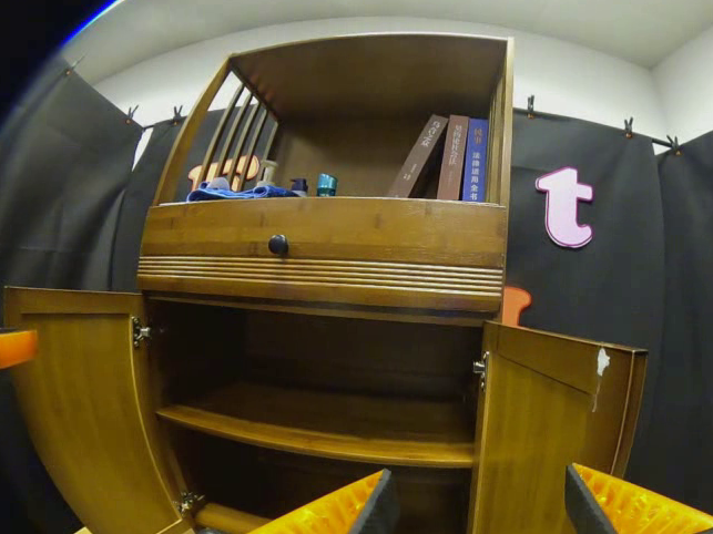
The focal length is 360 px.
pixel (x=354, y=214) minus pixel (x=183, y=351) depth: -6.8 in
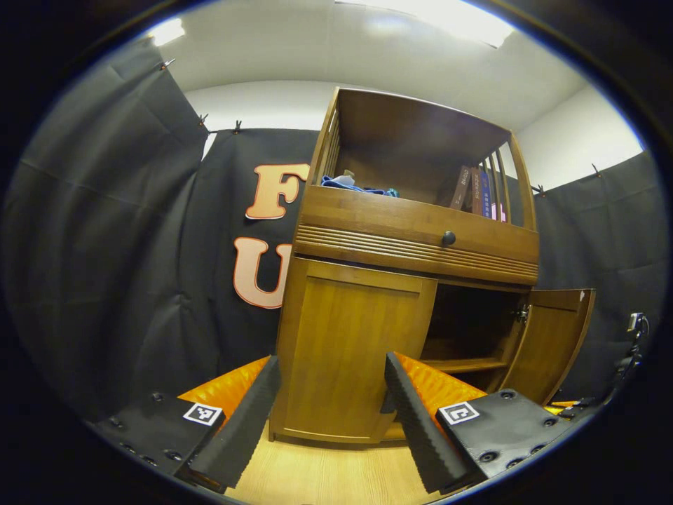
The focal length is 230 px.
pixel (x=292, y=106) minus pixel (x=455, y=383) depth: 39.6 in
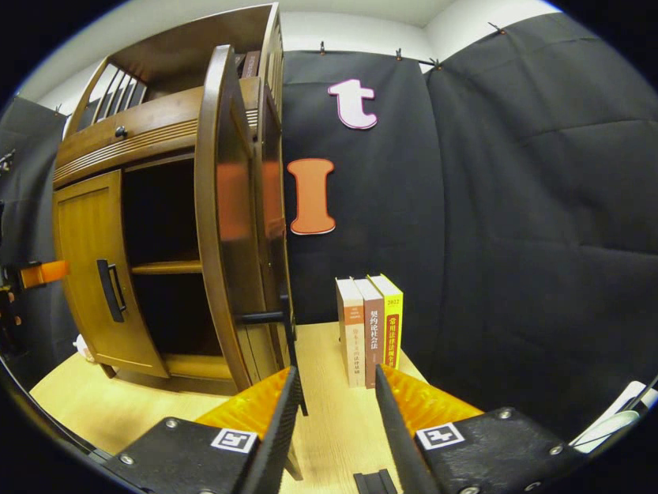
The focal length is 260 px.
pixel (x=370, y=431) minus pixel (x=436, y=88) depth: -20.0 in
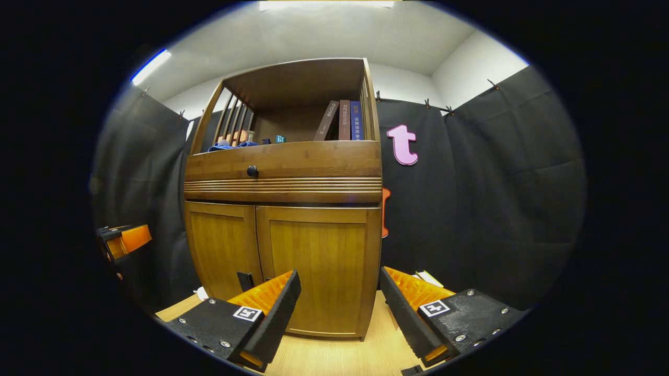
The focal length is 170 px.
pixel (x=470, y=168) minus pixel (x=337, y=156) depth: 15.4 in
